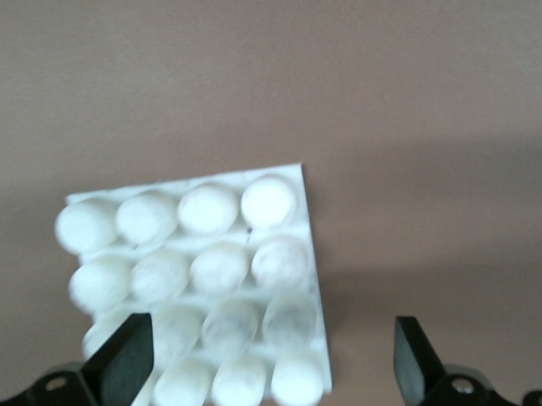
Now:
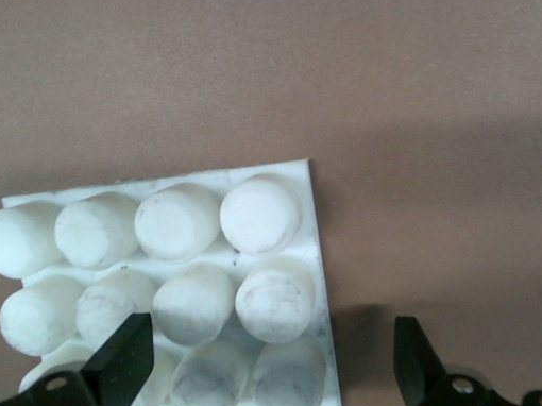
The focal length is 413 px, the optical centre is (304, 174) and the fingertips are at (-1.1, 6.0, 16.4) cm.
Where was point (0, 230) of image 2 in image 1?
[75, 217]
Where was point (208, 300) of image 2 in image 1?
[232, 264]
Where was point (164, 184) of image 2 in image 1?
[195, 182]
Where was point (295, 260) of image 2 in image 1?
[293, 237]
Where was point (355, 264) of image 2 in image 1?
[336, 239]
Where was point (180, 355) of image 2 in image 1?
[210, 308]
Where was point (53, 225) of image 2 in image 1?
[115, 214]
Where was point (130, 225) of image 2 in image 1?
[174, 212]
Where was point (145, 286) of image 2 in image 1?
[180, 259]
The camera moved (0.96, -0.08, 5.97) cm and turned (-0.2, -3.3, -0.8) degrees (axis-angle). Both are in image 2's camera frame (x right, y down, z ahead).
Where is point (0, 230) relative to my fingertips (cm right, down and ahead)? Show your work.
Match in image 1: (75, 217)
Lens distortion: small
Corrected for the turn = (75, 217) rotated by (0.2, 3.3, 0.8) degrees = (105, 211)
Shift in x = 105 − 0 = 105 px
Pixels from centre = 105 − 304 = -199 px
Depth = (focal length × move right − pixels from centre × move ahead) ÷ shift = (413 × 0.96 − (-199) × 5.97) ÷ 105 = (396.48 − (-1188.03)) ÷ 105 = 1584.51 ÷ 105 = 15.1 cm
Right of the camera ≈ -11.3 cm
Down from the camera ≈ 2.0 cm
From the fingertips = (right, down, depth) − fingertips = (-11.3, 2.0, 15.1) − (-1.1, 6.0, 16.4) = (-10.2, -4.0, -1.3) cm
Would the fingertips close on that exact spot? no
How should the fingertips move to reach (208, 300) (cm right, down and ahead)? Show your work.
Match in image 1: (232, 264)
Lens distortion: small
Corrected for the turn = (232, 264) rotated by (0.2, 3.3, 0.8) degrees = (255, 261)
Shift in x = 255 − 208 = 47 px
Pixels from centre = 255 − 304 = -49 px
Depth = (focal length × move right − pixels from centre × move ahead) ÷ shift = (413 × 0.96 − (-49) × 5.97) ÷ 47 = (396.48 − (-292.53)) ÷ 47 = 689.01 ÷ 47 = 14.7 cm
Right of the camera = (x − centre x) × depth ÷ focal length = (208 − 304) × 14.7 ÷ 413 = -3.4 cm
Down from the camera = (y − centre y) × depth ÷ focal length = (300 − 174) × 14.7 ÷ 413 = 4.5 cm
From the fingertips = (right, down, depth) − fingertips = (-3.4, 4.5, 14.7) − (-1.1, 6.0, 16.4) = (-2.3, -1.5, -1.7) cm
Would the fingertips close on that exact spot? maybe
